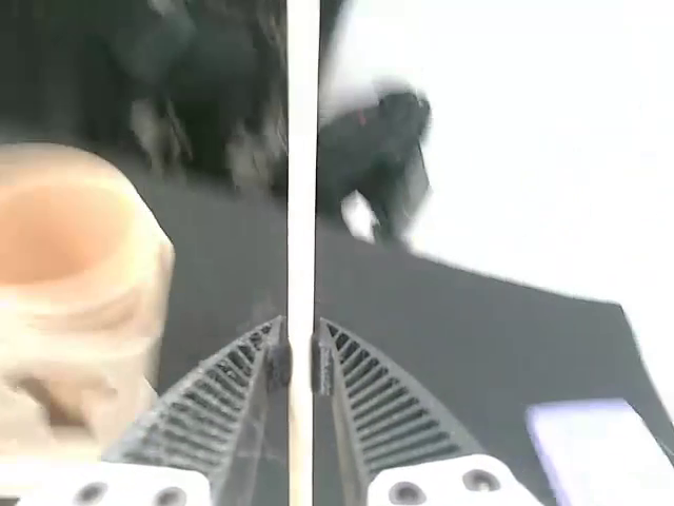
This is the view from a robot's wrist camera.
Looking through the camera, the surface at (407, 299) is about 45 cm away.
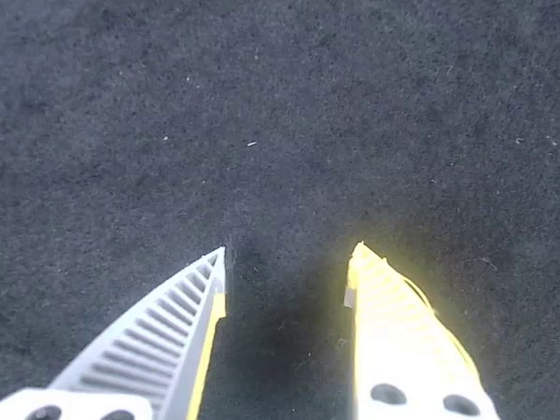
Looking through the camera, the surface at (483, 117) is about 14 cm away.
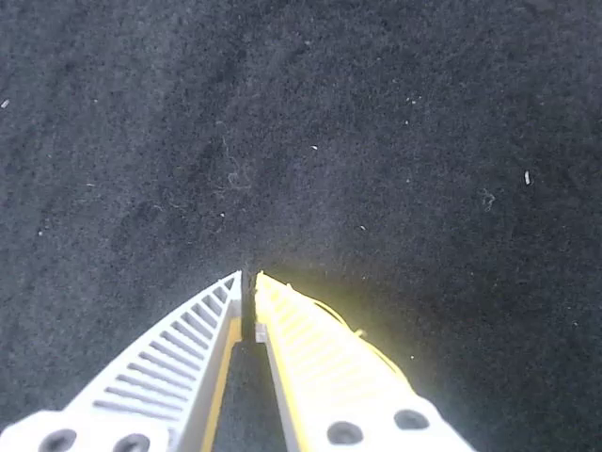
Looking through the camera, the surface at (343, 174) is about 14 cm away.
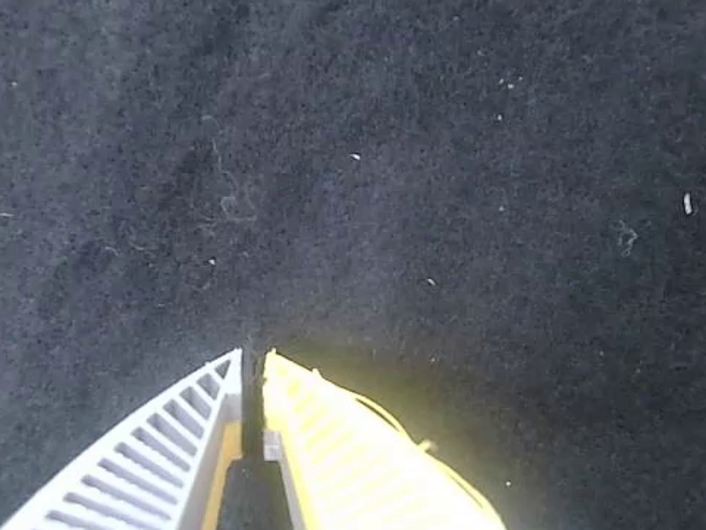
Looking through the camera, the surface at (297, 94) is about 14 cm away.
